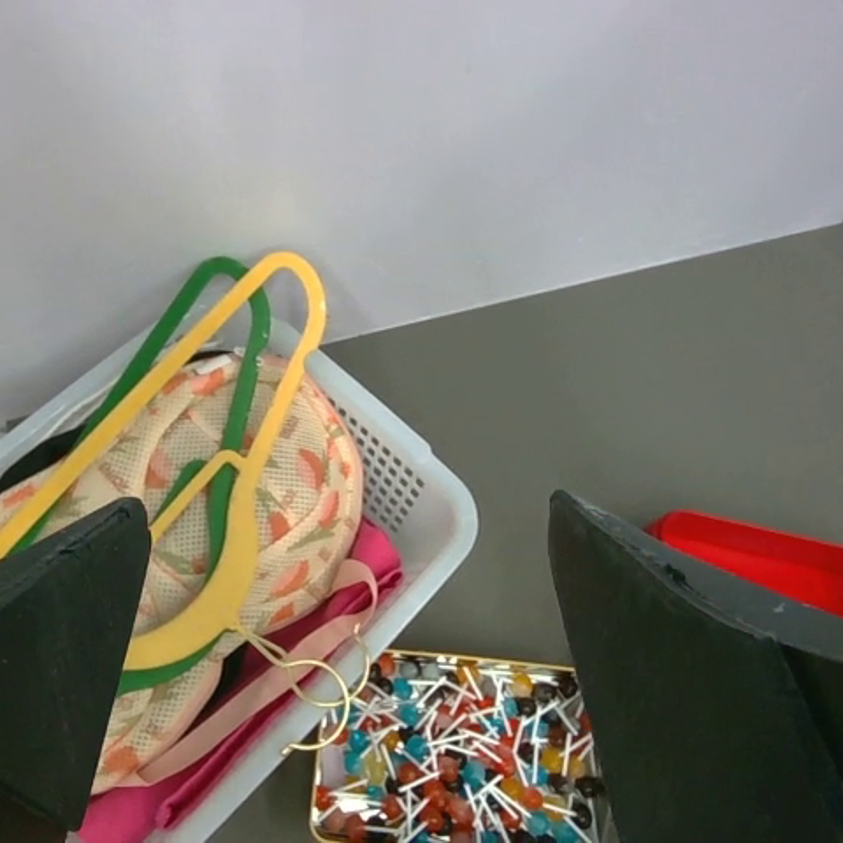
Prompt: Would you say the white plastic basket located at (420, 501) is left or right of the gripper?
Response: Right

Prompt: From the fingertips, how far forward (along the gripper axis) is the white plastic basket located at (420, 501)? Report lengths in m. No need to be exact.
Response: Approximately 0.18 metres

